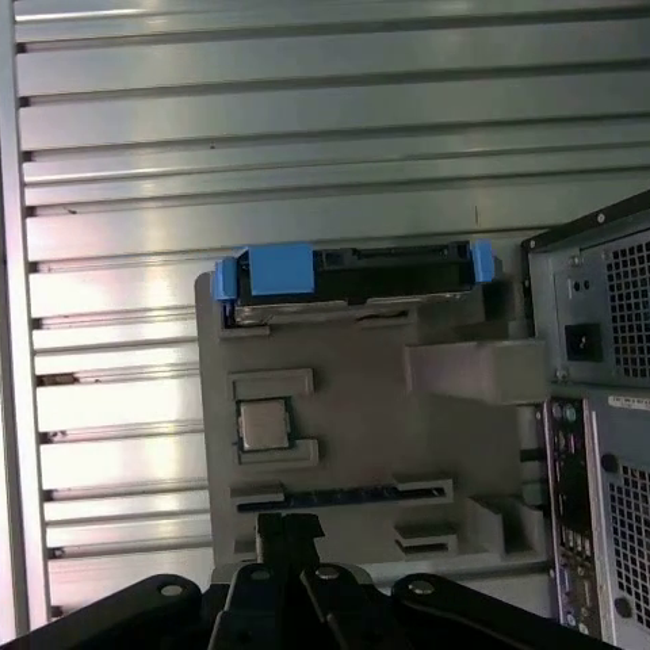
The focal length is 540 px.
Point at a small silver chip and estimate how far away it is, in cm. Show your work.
Position in the image: (263, 423)
Edges: (261, 402), (265, 449)
Apparent size = sqrt((265 - 261)^2 + (449 - 402)^2) = 47 px
True size ≈ 3.1 cm
Depth = focal length * true size / apparent size = 540 * 3.1 / 47 = 35.6 cm
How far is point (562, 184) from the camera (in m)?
0.39
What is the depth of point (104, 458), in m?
0.37
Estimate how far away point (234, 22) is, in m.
0.39
